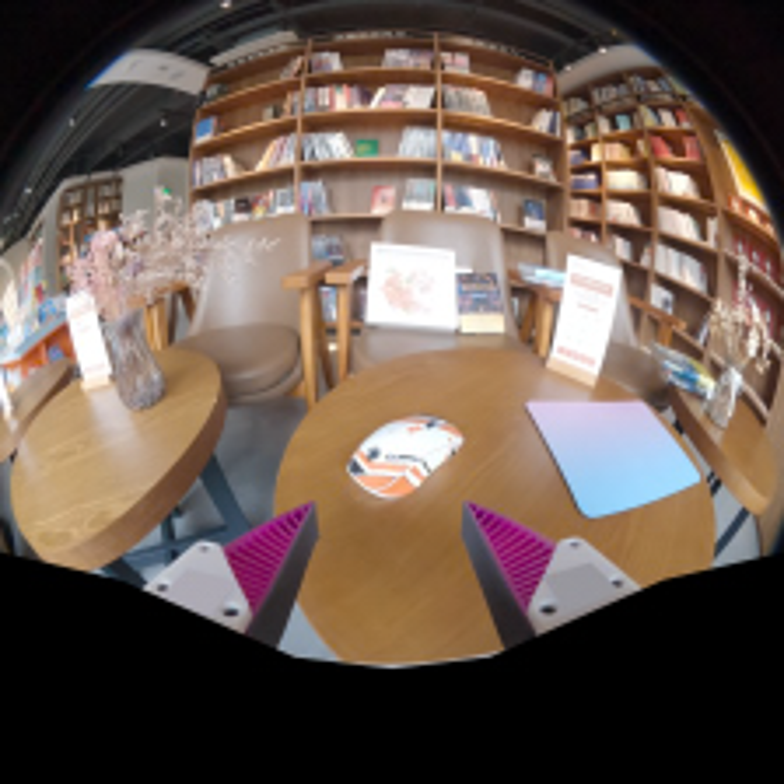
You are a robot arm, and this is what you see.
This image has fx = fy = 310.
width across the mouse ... 6.4 centimeters
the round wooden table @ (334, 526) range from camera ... 23.9 centimeters
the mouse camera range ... 27.3 centimeters
